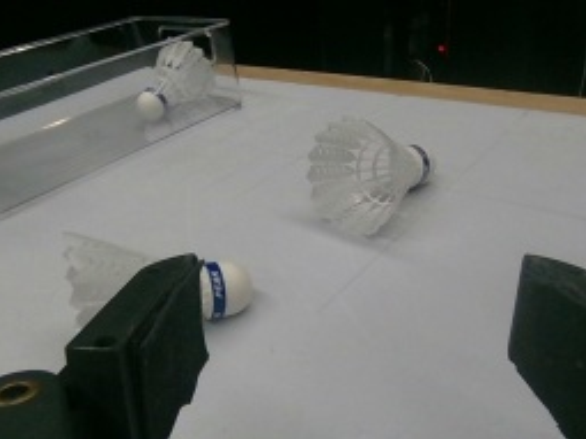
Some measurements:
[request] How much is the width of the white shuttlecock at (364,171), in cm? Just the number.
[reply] 5.8
